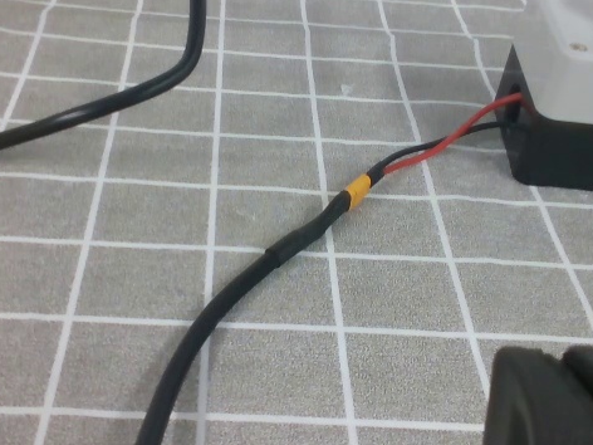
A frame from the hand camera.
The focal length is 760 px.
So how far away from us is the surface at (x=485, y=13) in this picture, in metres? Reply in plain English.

The range from the camera to the surface at (x=485, y=13) is 0.482 metres.

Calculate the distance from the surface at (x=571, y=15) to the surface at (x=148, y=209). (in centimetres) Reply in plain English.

The surface at (x=571, y=15) and the surface at (x=148, y=209) are 19.8 centimetres apart.

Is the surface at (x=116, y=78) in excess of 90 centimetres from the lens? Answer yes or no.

No

